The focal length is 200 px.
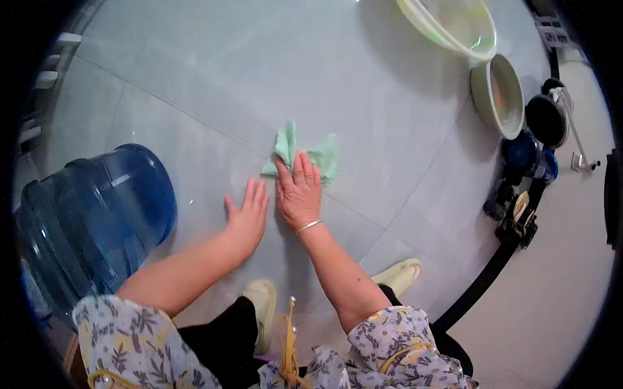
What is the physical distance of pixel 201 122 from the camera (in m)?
0.345

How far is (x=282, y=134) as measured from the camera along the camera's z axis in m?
0.373

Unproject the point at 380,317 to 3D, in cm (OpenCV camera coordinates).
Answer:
(8.7, 16.1, 23.0)

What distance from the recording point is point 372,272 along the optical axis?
56.4 centimetres

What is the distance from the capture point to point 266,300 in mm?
474

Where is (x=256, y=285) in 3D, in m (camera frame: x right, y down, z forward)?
(-0.159, 0.225, 0.472)

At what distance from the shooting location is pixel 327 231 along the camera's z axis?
397 millimetres

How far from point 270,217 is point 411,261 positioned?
41.9 cm

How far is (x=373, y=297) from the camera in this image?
27.0 centimetres

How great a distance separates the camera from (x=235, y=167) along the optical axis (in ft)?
1.274

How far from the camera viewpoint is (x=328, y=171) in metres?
0.418

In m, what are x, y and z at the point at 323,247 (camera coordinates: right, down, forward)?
(0.012, 0.085, 0.352)

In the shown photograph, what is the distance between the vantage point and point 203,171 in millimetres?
377
